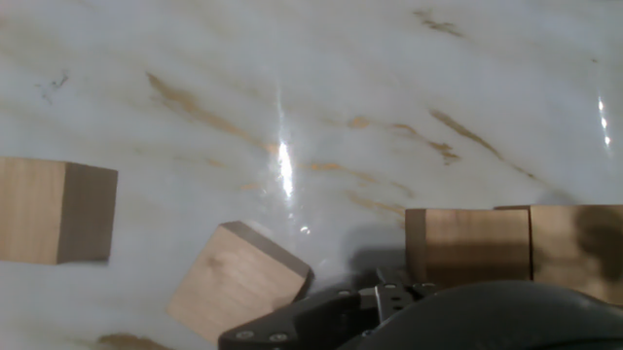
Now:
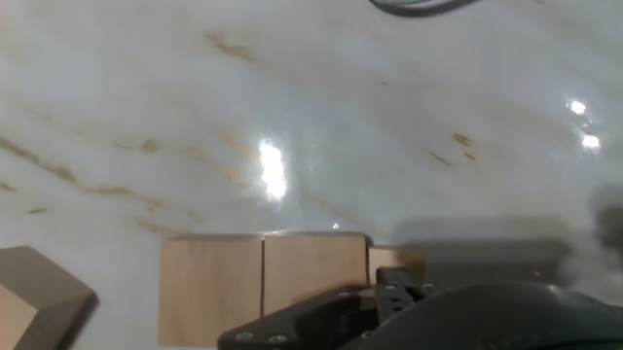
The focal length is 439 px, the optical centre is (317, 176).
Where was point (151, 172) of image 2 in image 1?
[361, 147]
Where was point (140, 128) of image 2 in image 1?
[348, 104]
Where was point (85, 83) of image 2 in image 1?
[290, 58]
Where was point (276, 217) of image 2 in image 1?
[489, 192]
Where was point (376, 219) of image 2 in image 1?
[589, 193]
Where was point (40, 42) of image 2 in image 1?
[242, 15]
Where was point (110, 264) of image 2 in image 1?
[323, 239]
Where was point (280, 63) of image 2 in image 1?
[487, 39]
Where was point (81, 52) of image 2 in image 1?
[285, 27]
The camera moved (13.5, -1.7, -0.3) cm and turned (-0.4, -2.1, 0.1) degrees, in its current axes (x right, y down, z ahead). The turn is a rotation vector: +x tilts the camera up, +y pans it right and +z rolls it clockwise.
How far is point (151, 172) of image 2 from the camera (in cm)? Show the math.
Match in image 1: (361, 147)
Lens distortion: small
Without the rotation = (361, 147) rotated by (0.4, 2.1, -0.1) degrees = (377, 144)
Disparity in x = 377 − 151 = 226 px
Pixels from centre = 377 − 317 = 60 px
Depth = (focal length × move right − pixels from centre × move ahead) / disparity = (439 × 13.5 − 60 × (-0.3)) / 226 = (5926.5 − (-18)) / 226 = 5944.5 / 226 = 26.3 cm
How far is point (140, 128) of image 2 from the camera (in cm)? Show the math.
Match in image 1: (348, 104)
Lens distortion: small
Without the rotation = (348, 104) rotated by (0.4, 2.1, -0.1) degrees = (364, 101)
Disparity in x = 364 − 140 = 224 px
Pixels from centre = 364 − 317 = 47 px
Depth = (focal length × move right − pixels from centre × move ahead) / disparity = (439 × 13.5 − 47 × (-0.3)) / 224 = (5926.5 − (-14.1)) / 224 = 5940.6 / 224 = 26.5 cm
